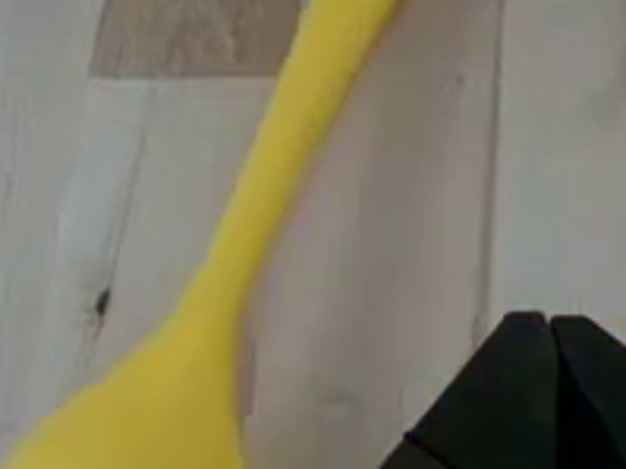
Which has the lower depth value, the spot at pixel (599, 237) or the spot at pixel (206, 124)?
the spot at pixel (599, 237)
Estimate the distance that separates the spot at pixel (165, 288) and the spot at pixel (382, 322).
about 0.045m
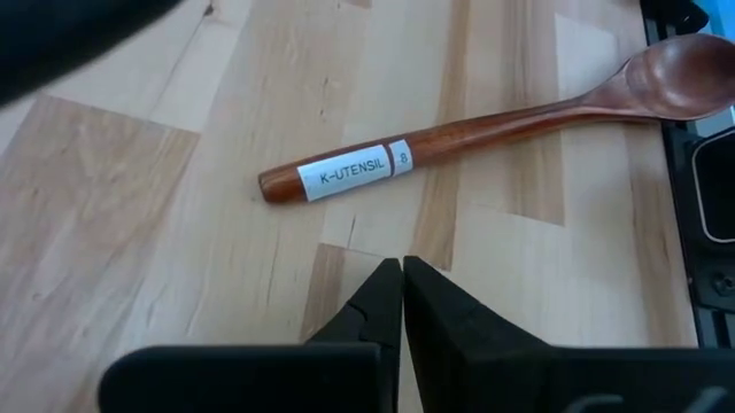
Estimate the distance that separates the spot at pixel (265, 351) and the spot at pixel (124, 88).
about 0.116m
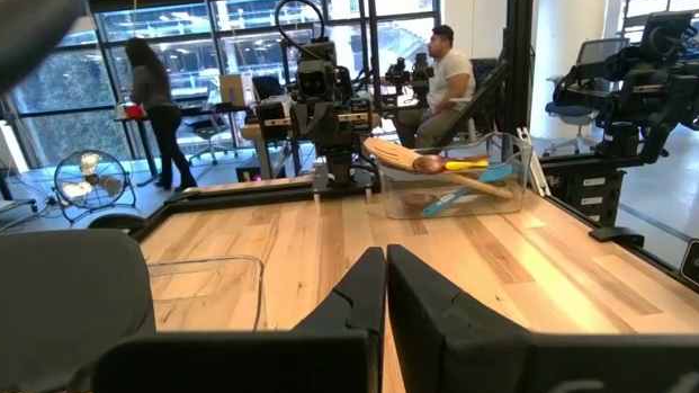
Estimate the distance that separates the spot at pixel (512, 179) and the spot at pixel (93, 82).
about 5.143m
